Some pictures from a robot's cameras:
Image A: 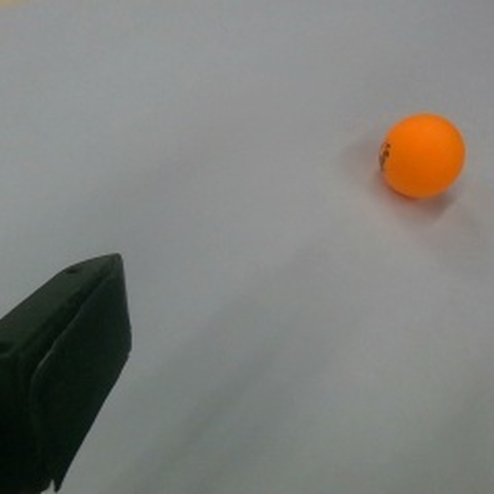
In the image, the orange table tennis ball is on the right.
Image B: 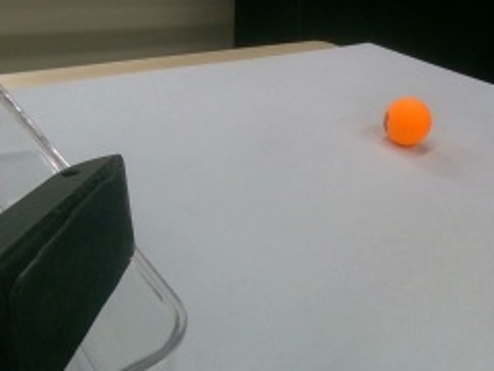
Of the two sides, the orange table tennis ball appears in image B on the right.
